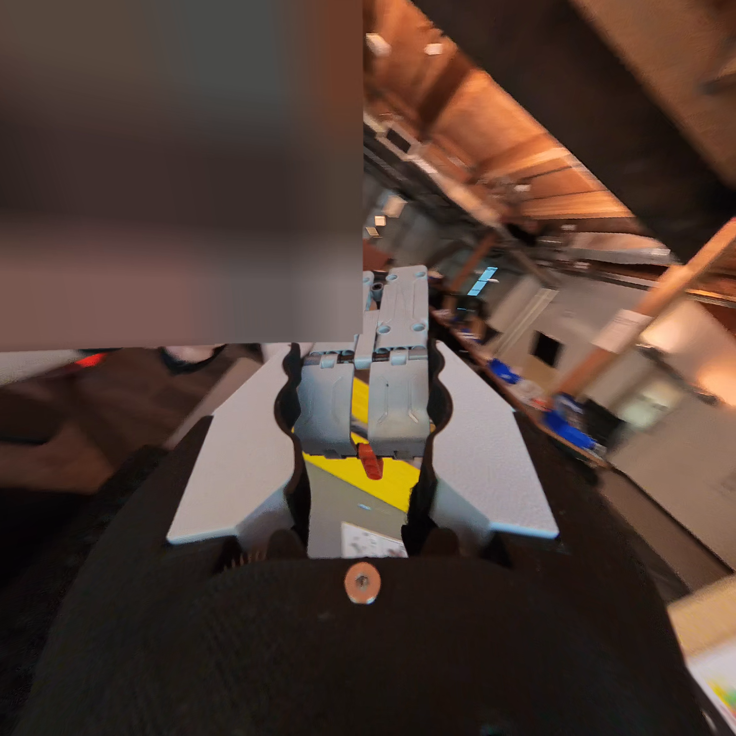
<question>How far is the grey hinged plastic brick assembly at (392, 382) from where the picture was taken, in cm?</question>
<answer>12.6 centimetres.</answer>
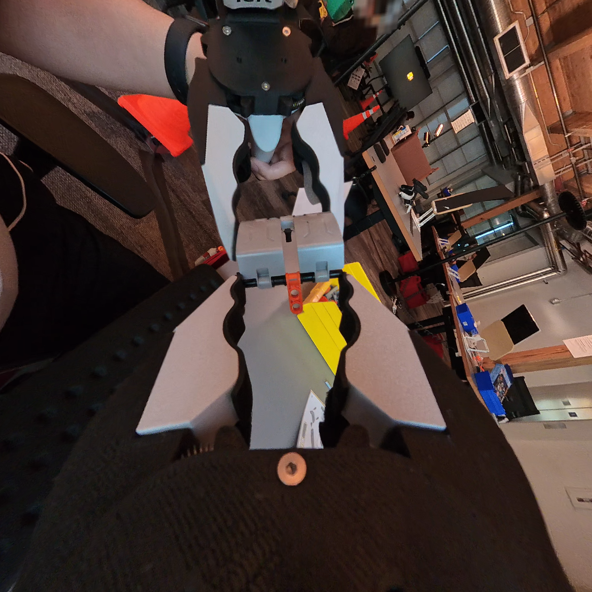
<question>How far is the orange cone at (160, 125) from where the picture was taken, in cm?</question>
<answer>118.3 centimetres.</answer>
